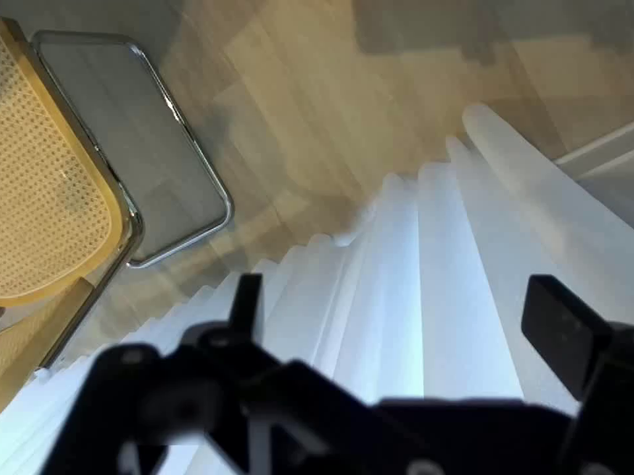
Operator: Using depth, how far is pixel (104, 377) from pixel (594, 384)?
Robot: 9.7 centimeters.
Operator: Compute the norm of the vector from pixel (543, 315) to pixel (537, 304).
Robot: 0.6 centimeters.
Operator: How much farther away does pixel (537, 304) sit than pixel (286, 414)?
Robot: 6.9 centimeters.
